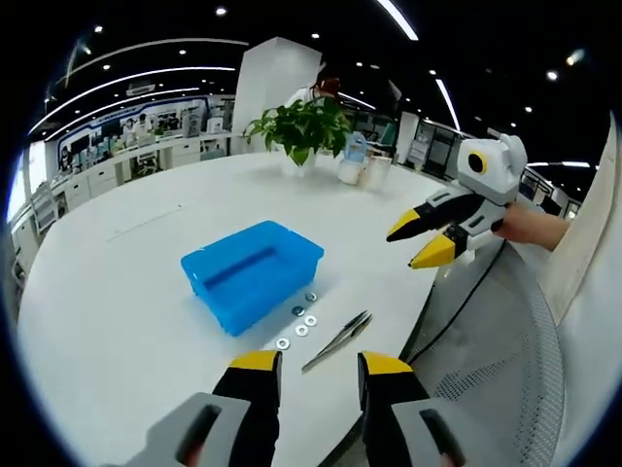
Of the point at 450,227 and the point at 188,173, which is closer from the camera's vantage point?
the point at 450,227

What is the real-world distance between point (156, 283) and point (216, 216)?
229 mm

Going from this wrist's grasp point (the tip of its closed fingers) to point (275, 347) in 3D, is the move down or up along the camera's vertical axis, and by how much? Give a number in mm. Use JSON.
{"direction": "down", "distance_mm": 50}

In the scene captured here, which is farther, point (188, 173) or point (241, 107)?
point (241, 107)

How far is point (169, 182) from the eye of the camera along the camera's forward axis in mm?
599

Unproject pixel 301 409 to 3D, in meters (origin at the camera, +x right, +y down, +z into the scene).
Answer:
(-0.021, 0.154, 0.157)

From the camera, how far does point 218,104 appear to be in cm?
374.6

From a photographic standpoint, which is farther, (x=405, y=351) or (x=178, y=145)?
(x=178, y=145)

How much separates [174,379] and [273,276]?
0.668 ft

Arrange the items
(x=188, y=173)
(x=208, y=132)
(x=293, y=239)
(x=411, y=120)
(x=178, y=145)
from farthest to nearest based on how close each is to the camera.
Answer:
(x=411, y=120), (x=208, y=132), (x=178, y=145), (x=188, y=173), (x=293, y=239)

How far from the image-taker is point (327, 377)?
19.0 cm

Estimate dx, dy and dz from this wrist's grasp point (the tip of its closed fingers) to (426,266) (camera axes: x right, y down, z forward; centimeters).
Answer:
(9.4, -4.5, 6.0)

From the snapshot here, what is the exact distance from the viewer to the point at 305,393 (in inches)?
6.79

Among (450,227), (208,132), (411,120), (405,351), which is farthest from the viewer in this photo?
(411,120)

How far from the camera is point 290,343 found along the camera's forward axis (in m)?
0.22

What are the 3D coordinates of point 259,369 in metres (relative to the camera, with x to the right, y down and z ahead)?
(-0.029, 0.054, 0.080)

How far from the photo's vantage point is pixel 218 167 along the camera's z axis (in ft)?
2.57

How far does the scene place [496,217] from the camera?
15.6 centimetres

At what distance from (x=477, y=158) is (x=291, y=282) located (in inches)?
10.48

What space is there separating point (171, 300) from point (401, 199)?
0.78 meters

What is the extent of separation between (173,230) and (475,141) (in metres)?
0.54

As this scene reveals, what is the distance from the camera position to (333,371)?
0.651 ft

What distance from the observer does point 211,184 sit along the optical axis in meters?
0.60

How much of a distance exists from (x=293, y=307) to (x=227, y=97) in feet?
19.22

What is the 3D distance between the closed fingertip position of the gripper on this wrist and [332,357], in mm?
115

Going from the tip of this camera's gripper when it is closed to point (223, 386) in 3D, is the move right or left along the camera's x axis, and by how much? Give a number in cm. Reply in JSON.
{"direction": "left", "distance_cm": 4.5}

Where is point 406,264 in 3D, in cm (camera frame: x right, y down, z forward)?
(16.9, 2.4, 38.8)
